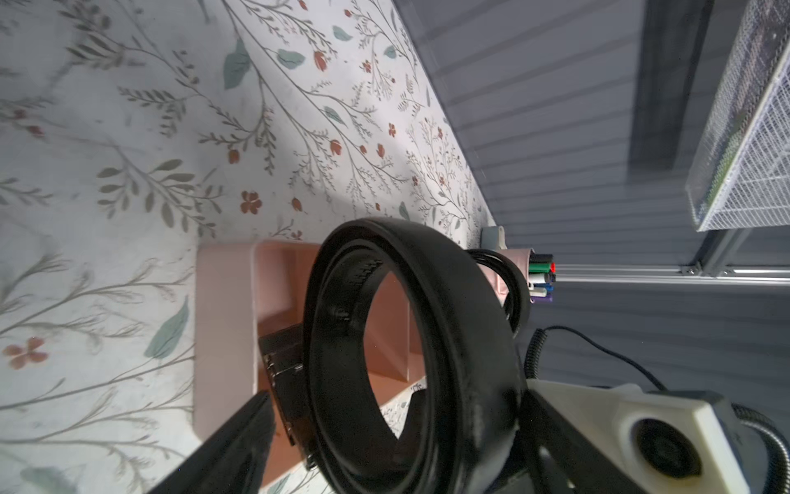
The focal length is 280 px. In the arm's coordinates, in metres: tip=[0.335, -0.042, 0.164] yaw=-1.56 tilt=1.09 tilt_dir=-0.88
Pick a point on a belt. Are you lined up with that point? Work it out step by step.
Belt: at (470, 342)
Going straight down, the gripper lands at: (252, 363)
Gap right in the image ≈ 0.004 m
Gap up in the image ≈ 0.021 m
Image right, in the arm's axes = (cos(yaw), sin(yaw)) = (cos(-1.56), sin(-1.56)) = (0.011, -1.000)
Image up, in the arm's axes = (-sin(yaw), cos(yaw)) = (1.000, 0.011)
Move = gap right * image right + gap up * image up = 0.004 * (0.011, -1.000) + 0.021 * (1.000, 0.011) = (0.021, -0.004) m
Goal = tip + move = (0.335, -0.042) + (0.021, -0.004) = (0.356, -0.046) m
Distance to move = sqrt(0.021^2 + (-0.004)^2) = 0.021 m
Lined up (within 0.02 m)? 0.021 >= 0.02, so no
